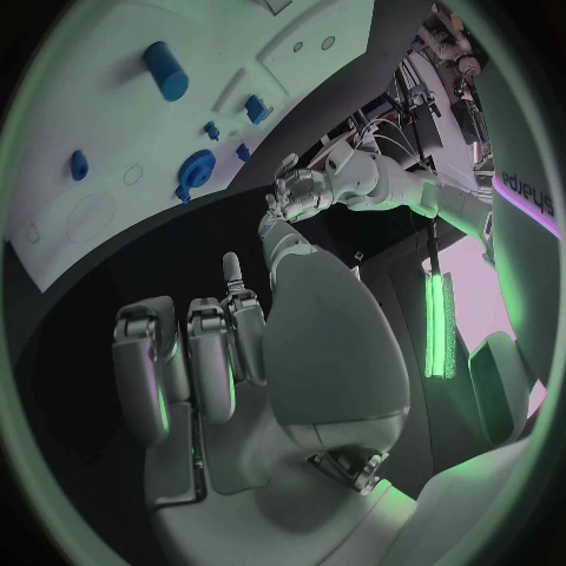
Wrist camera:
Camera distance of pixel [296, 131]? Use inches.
Approx. 13.5 inches
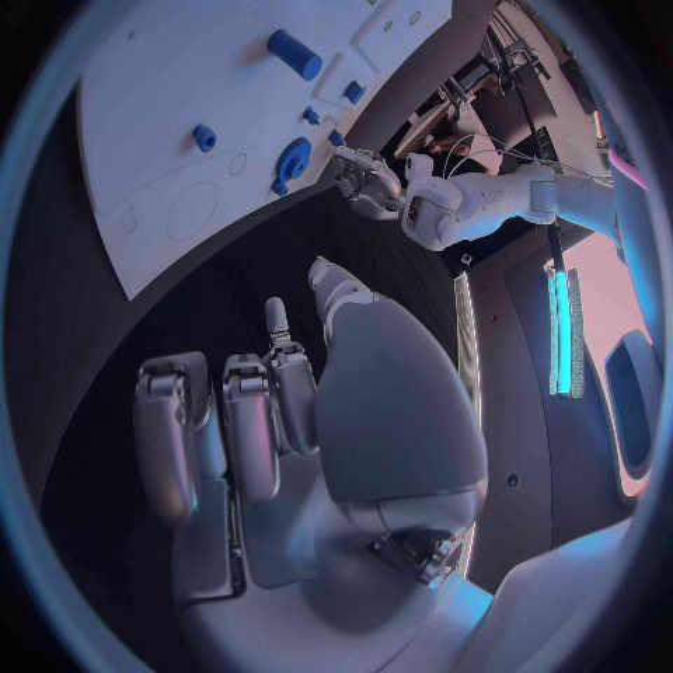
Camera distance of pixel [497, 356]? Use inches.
Approx. 52.0 inches
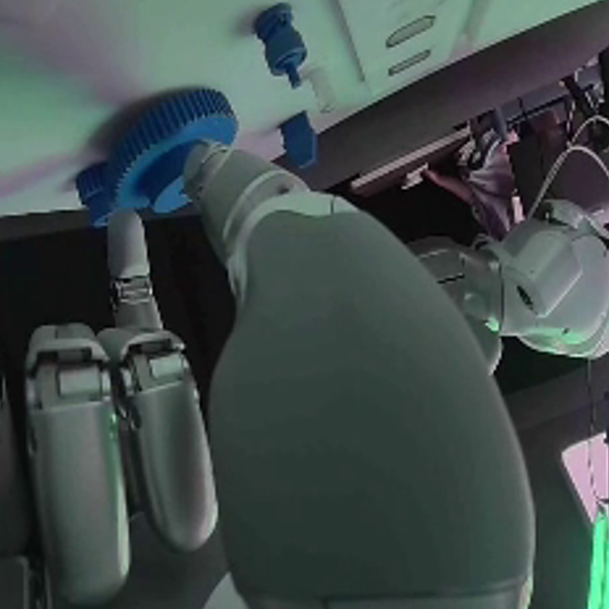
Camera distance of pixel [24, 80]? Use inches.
Approx. 2.7 inches
